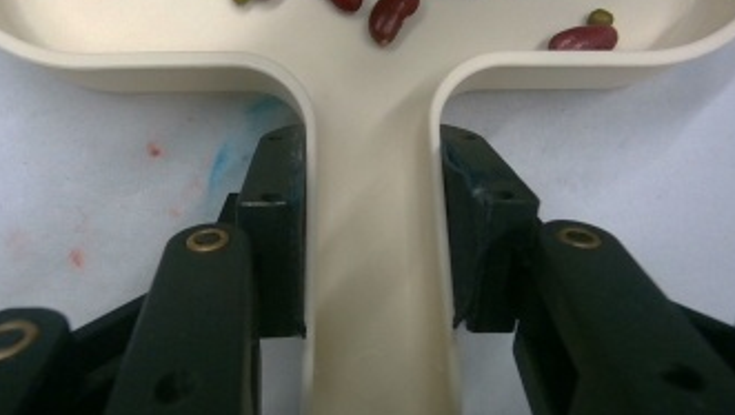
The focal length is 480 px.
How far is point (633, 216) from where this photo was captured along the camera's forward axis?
0.371ft

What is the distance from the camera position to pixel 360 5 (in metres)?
0.107

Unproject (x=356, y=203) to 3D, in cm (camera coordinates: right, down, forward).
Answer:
(-0.2, -0.1, 10.0)

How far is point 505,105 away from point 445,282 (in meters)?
0.045

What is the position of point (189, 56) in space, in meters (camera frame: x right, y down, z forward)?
(-0.032, -0.027, 0.084)

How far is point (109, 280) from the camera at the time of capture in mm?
103

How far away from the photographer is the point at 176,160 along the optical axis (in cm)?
10.7

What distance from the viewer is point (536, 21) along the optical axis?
11.2 cm

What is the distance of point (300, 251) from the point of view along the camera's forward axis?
73 mm

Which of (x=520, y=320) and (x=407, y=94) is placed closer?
(x=520, y=320)

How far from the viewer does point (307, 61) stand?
4.16 inches

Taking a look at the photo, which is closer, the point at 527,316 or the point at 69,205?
the point at 527,316

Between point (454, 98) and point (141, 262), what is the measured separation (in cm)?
7.7

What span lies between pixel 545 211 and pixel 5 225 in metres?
0.121

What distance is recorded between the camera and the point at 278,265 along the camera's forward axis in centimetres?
7.1

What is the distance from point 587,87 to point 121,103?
0.108 meters

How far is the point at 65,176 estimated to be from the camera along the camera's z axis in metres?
0.105

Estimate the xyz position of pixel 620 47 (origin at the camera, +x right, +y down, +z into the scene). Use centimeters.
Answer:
(5.7, -3.6, 11.1)

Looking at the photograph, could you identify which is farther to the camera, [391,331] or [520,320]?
[391,331]

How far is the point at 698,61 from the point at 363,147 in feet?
0.283
